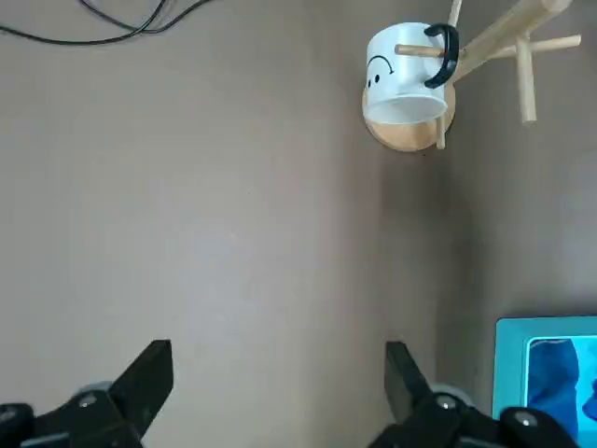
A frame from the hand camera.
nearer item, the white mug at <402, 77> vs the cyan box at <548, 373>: The white mug.
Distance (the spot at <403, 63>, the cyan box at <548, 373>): 57 cm.
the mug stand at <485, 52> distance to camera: 34 cm.
